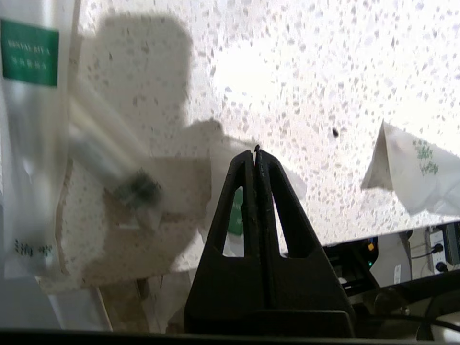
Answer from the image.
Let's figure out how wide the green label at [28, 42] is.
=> 2.6 centimeters
